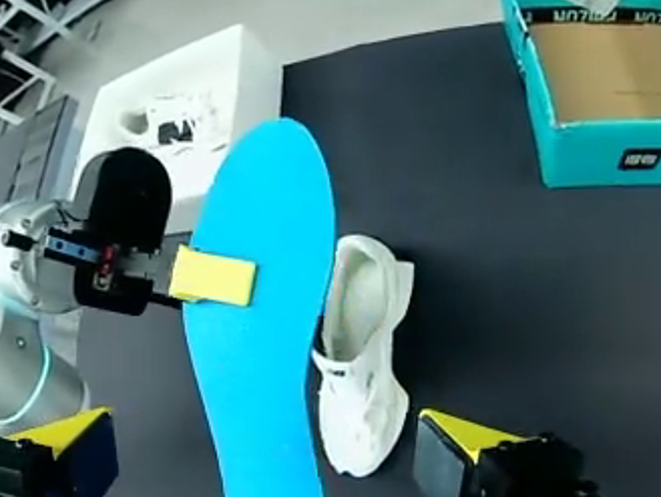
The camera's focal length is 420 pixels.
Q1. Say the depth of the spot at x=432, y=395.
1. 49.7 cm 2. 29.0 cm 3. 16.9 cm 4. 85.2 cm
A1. 1

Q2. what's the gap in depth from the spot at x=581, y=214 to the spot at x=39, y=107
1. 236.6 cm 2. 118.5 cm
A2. 1

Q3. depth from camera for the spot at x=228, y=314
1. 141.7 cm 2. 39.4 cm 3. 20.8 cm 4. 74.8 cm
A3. 3

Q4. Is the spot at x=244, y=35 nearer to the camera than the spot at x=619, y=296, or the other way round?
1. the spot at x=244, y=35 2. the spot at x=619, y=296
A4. 2

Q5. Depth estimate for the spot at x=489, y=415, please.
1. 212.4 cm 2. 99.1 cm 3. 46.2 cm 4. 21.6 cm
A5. 3

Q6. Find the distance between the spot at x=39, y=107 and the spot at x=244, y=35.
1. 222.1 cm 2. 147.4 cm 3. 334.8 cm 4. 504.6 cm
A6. 3

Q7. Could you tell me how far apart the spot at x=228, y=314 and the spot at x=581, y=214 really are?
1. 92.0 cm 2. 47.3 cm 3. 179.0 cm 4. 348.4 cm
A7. 2

